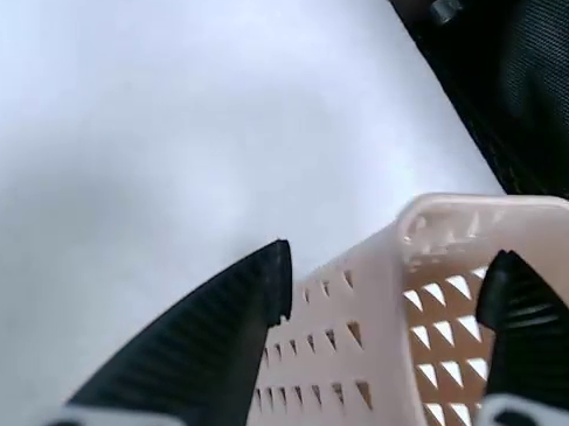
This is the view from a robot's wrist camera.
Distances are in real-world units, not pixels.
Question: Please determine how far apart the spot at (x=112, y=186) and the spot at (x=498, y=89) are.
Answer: The actual distance between the spot at (x=112, y=186) and the spot at (x=498, y=89) is close to 36.0 cm.

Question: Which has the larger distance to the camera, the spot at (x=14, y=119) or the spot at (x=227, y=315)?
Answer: Of the pair the spot at (x=14, y=119) and the spot at (x=227, y=315), the one farther out is the spot at (x=14, y=119).

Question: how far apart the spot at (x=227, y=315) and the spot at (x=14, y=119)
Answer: The direct distance between the spot at (x=227, y=315) and the spot at (x=14, y=119) works out to 21.8 cm.

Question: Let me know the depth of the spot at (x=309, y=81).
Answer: Relative to the camera, the spot at (x=309, y=81) sits at a depth of 34.6 cm.

